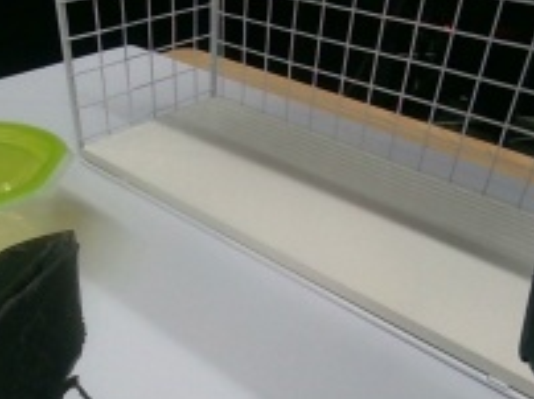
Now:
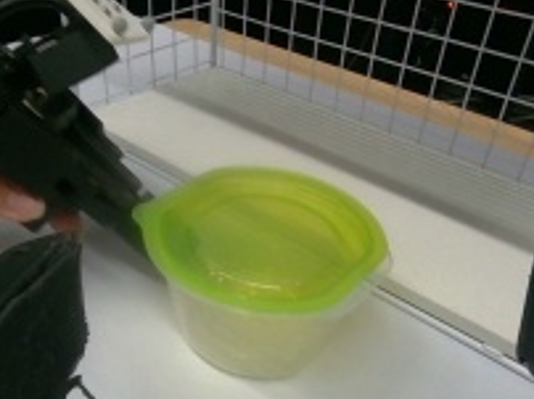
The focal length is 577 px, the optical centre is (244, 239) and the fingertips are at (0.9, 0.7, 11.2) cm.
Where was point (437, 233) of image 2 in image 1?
[438, 262]
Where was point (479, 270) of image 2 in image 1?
[482, 299]
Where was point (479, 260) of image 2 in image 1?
[481, 288]
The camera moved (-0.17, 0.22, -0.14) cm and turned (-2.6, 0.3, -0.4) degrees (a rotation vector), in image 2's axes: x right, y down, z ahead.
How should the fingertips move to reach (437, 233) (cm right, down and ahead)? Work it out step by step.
Match in image 1: (438, 262)
Lens distortion: small
Corrected for the turn = (438, 262) rotated by (2.6, -0.3, 0.4) degrees = (434, 237)
Disparity in y = 237 - 233 = 4 px, too small to triangulate
Depth by eye: about 34.4 cm
Right of the camera = (x - centre x) * depth / focal length = (437 - 244) * 34.4 / 577 = 11.5 cm
Down from the camera = (y - centre y) * depth / focal length = (233 - 239) * 34.4 / 577 = -0.4 cm
Offset = (right, down, depth) - fingertips = (11.5, -0.4, 34.4) - (0.9, 0.7, 11.2) = (10.6, -1.1, 23.2) cm
Between the fingers? no
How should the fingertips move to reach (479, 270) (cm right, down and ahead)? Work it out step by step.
Match in image 1: (482, 299)
Lens distortion: small
Corrected for the turn = (482, 299) rotated by (2.6, -0.3, 0.4) degrees = (477, 274)
Disparity in y = 274 - 270 = 4 px, too small to triangulate
Depth by eye: about 31.8 cm
Right of the camera = (x - centre x) * depth / focal length = (479 - 244) * 31.8 / 577 = 13.0 cm
Down from the camera = (y - centre y) * depth / focal length = (270 - 239) * 31.8 / 577 = 1.7 cm
Offset = (right, down, depth) - fingertips = (13.0, 1.7, 31.8) - (0.9, 0.7, 11.2) = (12.1, 1.0, 20.6) cm
Between the fingers? no
